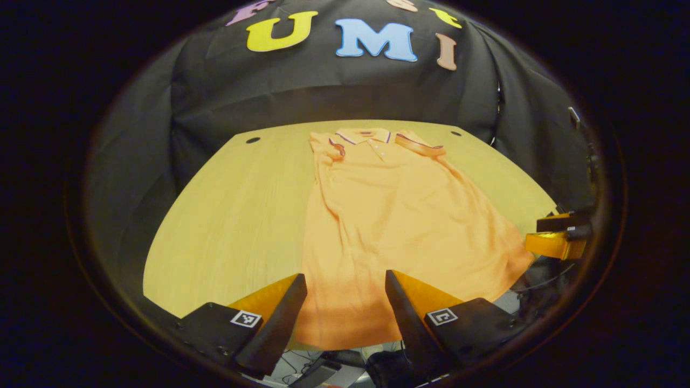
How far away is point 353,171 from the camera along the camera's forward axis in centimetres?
35.6

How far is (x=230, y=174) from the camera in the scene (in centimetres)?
36.3

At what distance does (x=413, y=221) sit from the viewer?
25.0cm

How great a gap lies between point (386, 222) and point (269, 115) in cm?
75.5

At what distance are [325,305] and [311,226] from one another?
0.423 feet

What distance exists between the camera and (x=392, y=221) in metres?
0.251

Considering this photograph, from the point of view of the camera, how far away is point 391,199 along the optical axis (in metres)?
0.290

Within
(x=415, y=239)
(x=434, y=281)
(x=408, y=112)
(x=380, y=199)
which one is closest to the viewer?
(x=434, y=281)

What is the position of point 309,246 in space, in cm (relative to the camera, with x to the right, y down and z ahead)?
(-4.8, 7.2, 21.9)

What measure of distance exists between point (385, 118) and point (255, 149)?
1.998ft

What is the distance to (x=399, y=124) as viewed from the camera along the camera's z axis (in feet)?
2.254

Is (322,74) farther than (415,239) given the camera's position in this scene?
Yes

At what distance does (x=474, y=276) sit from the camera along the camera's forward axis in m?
0.166

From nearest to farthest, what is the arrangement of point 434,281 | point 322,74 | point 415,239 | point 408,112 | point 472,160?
point 434,281, point 415,239, point 472,160, point 322,74, point 408,112

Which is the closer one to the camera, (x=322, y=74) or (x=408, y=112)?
(x=322, y=74)

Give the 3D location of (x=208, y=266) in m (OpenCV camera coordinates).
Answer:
(-0.200, 0.113, 0.174)

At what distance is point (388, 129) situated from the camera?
2.034 feet

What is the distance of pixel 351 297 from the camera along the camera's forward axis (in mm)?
163

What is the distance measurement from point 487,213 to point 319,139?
0.480 meters

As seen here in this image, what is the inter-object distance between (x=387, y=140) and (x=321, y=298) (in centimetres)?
49.7

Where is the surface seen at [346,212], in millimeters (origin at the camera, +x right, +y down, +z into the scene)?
(2, 25, 265)

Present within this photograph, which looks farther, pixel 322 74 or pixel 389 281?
pixel 322 74

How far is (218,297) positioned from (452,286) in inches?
11.95
